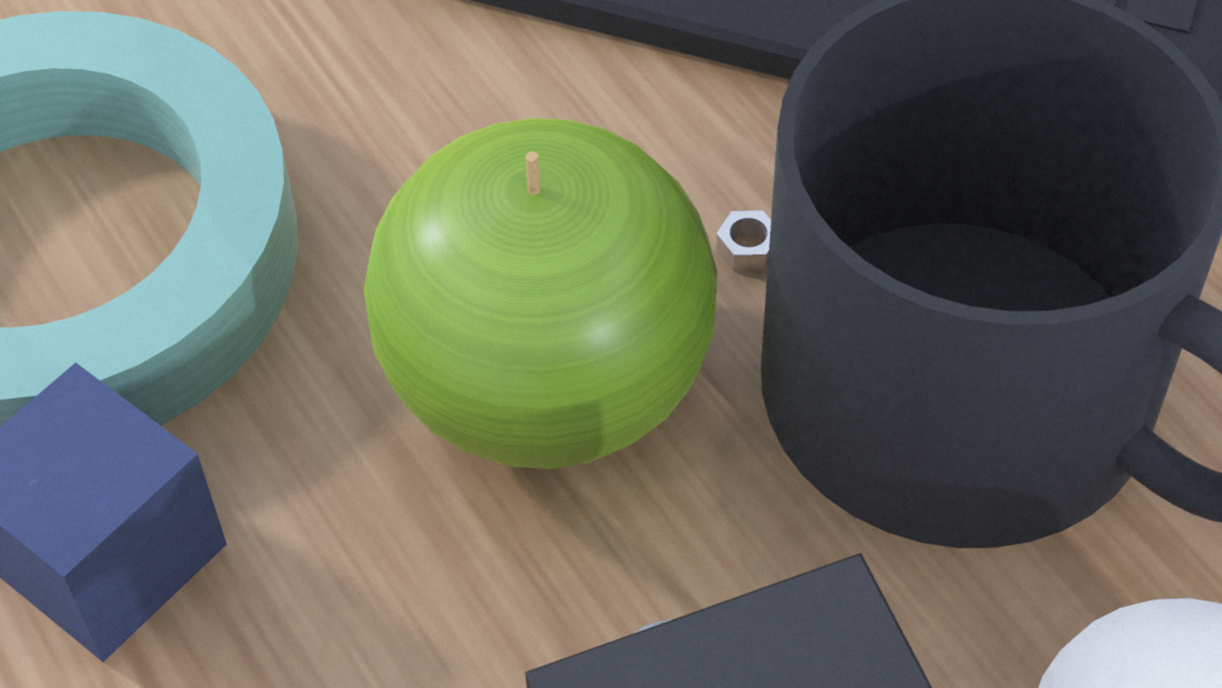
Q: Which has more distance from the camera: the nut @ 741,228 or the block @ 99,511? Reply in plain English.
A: The nut is the more distant one.
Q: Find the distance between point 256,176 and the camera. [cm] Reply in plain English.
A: Somewhere near 48.4 centimetres.
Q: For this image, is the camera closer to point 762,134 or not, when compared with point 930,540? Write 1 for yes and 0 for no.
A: 0
